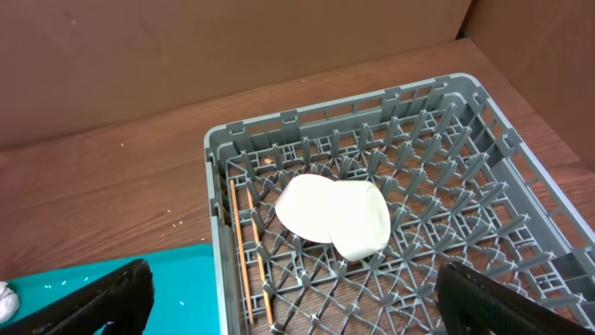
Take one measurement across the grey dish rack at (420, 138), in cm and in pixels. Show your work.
Physical size ≈ 49.7 cm
Opposite edges: (210, 209), (568, 200)
Size in the image = √((568 - 210)² + (209 - 200)²) = 358 px
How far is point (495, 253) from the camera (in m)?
0.456
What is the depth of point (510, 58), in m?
0.623
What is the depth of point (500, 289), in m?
0.072
